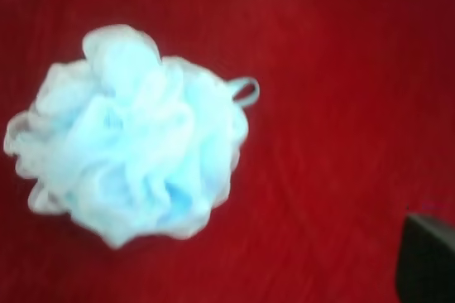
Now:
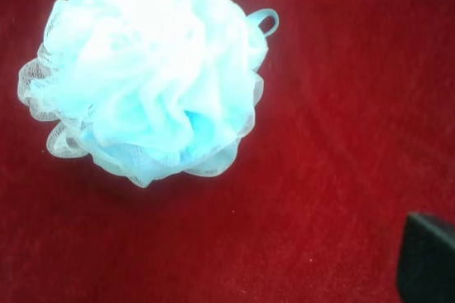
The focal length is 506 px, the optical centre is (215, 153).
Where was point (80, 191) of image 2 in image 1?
[53, 235]
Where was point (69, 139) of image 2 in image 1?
[50, 196]
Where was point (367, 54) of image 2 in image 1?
[336, 130]
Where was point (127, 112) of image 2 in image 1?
[113, 186]
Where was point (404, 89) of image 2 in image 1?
[365, 168]
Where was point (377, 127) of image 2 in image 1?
[337, 202]
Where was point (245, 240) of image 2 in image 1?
[207, 298]
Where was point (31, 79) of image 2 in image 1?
[19, 132]
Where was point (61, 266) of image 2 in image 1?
out of view
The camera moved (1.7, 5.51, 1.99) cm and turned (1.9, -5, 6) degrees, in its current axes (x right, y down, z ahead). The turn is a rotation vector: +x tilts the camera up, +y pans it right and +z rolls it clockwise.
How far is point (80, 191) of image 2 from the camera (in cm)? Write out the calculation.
Same point in image 1: (53, 235)
Lens distortion: small
With the camera's turn undone = (53, 235) rotated by (-1.9, 5, -6) degrees = (110, 264)
Parallax in y = 264 − 191 = 73 px
Pixels from centre = 264 − 153 = 111 px
Depth = (focal length × move down − pixels from centre × move ahead) / parallax = (506 × 5.51 − 111 × 1.99) / 73 = (2788.06 − 220.89) / 73 = 2567.17 / 73 = 35.2 cm
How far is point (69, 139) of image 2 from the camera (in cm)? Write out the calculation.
Same point in image 1: (50, 196)
Lens distortion: small
With the camera's turn undone = (50, 196) rotated by (-1.9, 5, -6) degrees = (103, 226)
Parallax in y = 226 − 139 = 87 px
Pixels from centre = 226 − 153 = 73 px
Depth = (focal length × move down − pixels from centre × move ahead) / parallax = (506 × 5.51 − 73 × 1.99) / 87 = (2788.06 − 145.27) / 87 = 2642.79 / 87 = 30.4 cm
